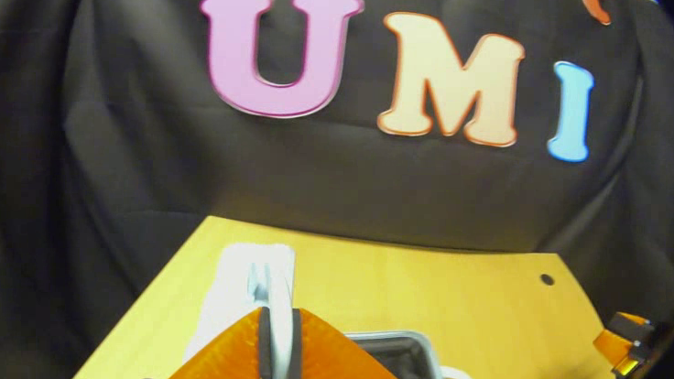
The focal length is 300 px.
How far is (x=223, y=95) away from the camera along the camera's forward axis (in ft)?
1.77

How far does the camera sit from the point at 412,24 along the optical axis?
0.47 meters

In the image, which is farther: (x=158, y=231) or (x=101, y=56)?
(x=158, y=231)

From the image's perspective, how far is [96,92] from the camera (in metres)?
0.52

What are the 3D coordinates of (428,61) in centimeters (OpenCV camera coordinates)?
(18.7, -27.6, 50.3)

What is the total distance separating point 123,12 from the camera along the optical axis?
429 millimetres

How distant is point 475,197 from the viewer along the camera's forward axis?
65.0cm

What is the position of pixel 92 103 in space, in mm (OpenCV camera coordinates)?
(-610, -257, 526)

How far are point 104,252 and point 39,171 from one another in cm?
36.5

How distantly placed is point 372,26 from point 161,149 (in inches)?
22.44

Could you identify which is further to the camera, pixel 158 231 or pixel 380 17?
pixel 158 231

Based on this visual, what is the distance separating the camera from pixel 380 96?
53.7cm

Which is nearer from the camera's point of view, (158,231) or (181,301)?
(181,301)

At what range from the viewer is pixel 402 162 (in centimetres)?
60.3

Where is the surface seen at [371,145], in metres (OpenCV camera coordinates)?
(0.071, -0.101, 0.586)

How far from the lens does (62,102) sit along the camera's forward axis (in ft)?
1.56

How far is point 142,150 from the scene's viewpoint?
0.61 metres

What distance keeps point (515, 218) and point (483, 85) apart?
15.15 inches

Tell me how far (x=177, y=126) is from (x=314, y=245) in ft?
1.51

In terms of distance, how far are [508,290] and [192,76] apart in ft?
3.08

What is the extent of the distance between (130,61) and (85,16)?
0.24 meters
